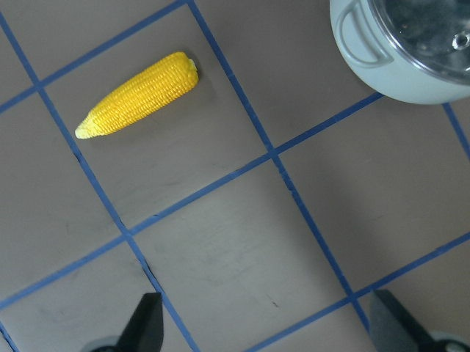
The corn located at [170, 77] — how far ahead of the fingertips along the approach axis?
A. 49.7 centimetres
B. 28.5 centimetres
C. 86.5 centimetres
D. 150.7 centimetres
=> B
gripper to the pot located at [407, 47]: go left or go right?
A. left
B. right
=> B
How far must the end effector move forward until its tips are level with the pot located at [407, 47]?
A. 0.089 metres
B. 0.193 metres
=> B
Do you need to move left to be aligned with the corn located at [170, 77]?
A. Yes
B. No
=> A
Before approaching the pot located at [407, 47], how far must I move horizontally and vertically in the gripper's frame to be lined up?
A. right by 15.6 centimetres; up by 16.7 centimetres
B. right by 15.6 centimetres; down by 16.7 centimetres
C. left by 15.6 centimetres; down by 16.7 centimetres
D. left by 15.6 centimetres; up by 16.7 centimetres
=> A
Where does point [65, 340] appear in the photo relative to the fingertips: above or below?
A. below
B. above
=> A
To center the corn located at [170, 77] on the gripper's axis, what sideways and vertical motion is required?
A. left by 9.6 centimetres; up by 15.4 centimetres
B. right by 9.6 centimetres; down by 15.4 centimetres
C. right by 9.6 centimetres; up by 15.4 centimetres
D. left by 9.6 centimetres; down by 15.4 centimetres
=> A
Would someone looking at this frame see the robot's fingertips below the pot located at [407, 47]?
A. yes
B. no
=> A
